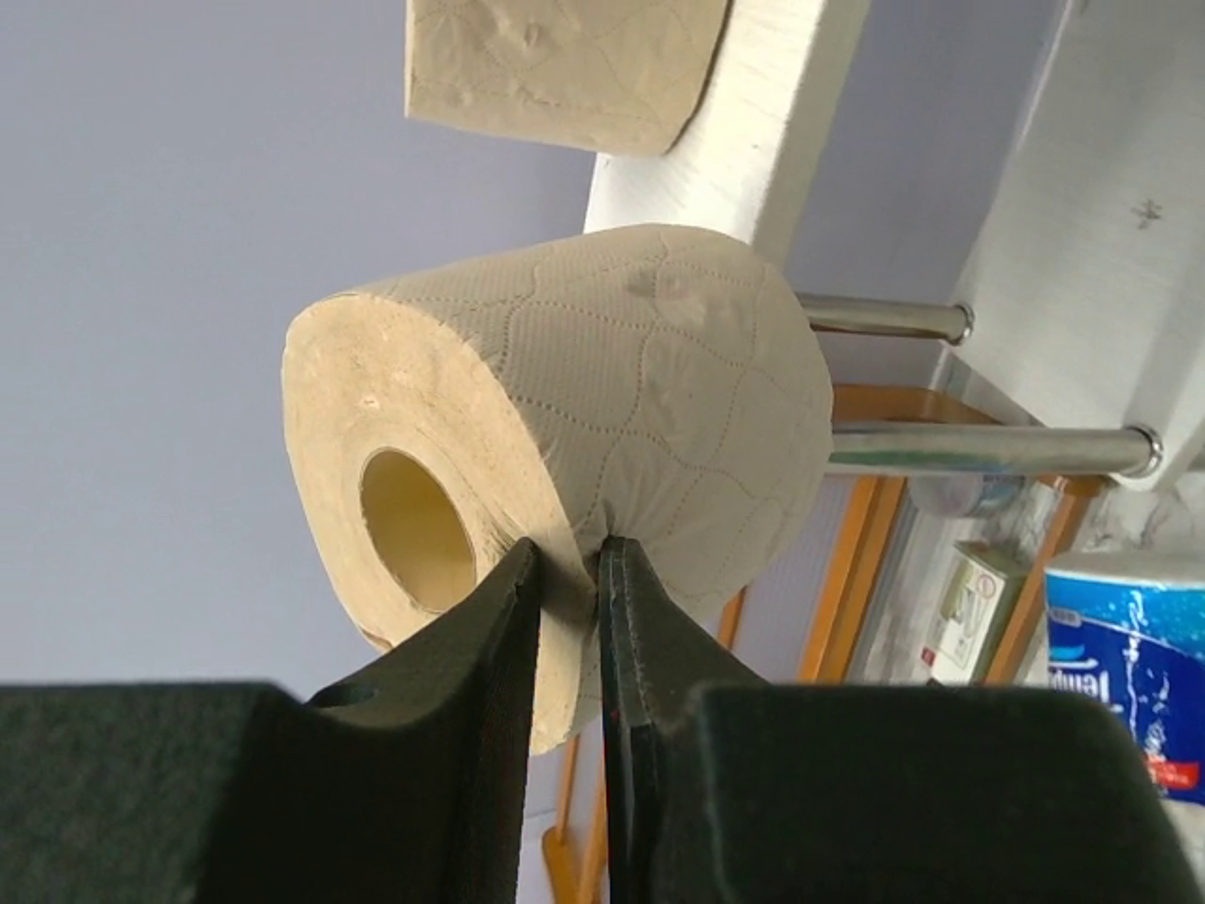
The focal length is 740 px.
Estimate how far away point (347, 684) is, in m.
0.076
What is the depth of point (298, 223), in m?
0.447
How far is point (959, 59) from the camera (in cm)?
50.5
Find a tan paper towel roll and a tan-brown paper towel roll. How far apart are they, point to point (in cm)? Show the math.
Tan paper towel roll: at (578, 74), depth ≈ 26.5 cm
Tan-brown paper towel roll: at (567, 394), depth ≈ 13.9 cm
Gap across the image ≈ 12.7 cm
Depth gap = 26.5 - 13.9 = 12.6 cm
Total distance = sqrt(gap across the image^2 + depth gap^2) = sqrt(12.7^2 + 12.6^2) = 17.9 cm
